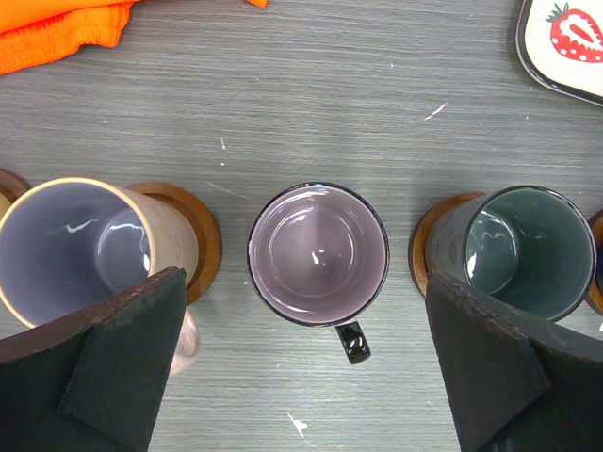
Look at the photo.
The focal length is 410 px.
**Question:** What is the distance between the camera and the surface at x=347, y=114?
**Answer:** 351 millimeters

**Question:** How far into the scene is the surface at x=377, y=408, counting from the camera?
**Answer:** 339 millimeters

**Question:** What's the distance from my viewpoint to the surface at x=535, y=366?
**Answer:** 76 millimeters

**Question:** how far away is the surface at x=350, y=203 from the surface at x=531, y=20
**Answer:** 240 millimeters

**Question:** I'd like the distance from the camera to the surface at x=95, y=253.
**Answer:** 329 millimeters

